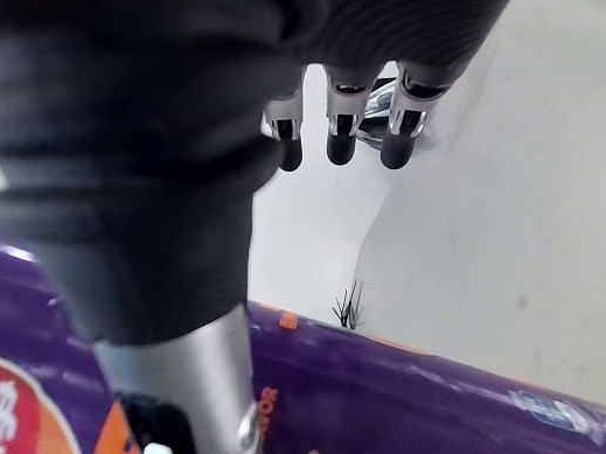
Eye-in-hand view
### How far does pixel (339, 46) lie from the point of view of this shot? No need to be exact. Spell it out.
Eighty-one millimetres

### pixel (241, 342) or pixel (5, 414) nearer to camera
Pixel (241, 342)

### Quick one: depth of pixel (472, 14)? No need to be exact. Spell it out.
Seventy-six millimetres

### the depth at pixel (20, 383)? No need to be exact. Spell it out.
One hundred four millimetres

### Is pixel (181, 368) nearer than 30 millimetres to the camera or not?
No

